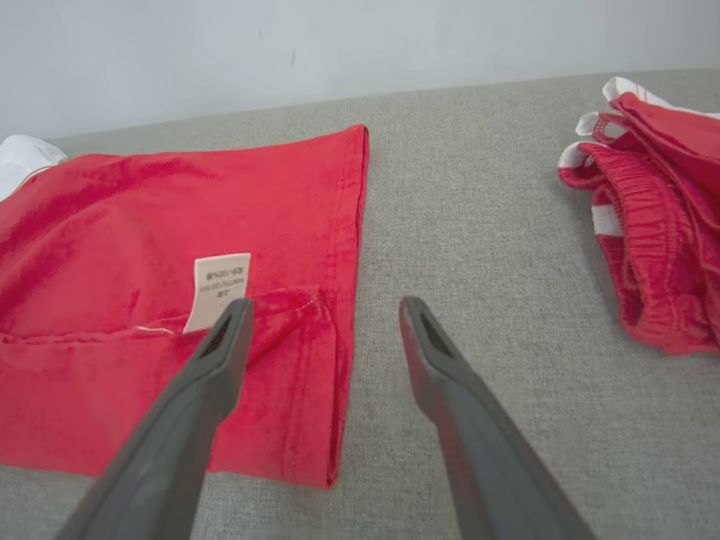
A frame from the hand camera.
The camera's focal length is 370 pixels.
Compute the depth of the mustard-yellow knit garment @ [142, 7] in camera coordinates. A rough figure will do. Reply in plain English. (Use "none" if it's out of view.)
none
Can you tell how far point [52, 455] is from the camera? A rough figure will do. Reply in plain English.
Estimated at 15 cm.
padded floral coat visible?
no
